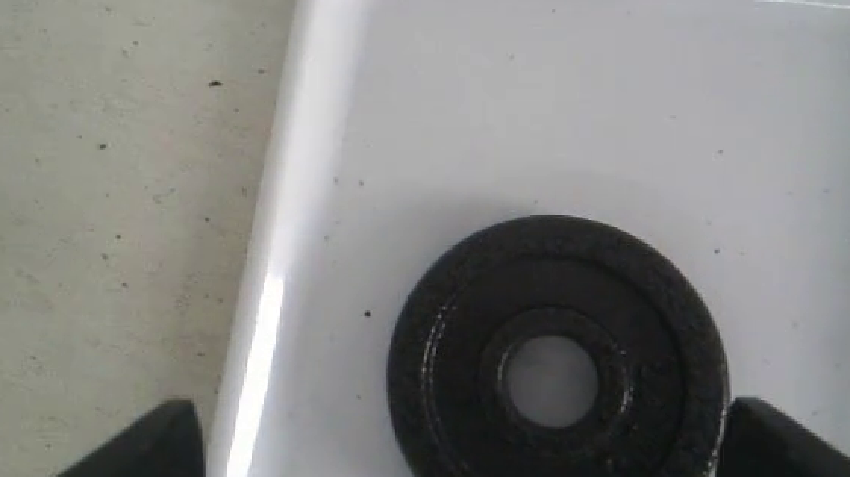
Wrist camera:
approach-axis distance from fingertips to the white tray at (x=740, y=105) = 12 centimeters
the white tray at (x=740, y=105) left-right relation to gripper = right
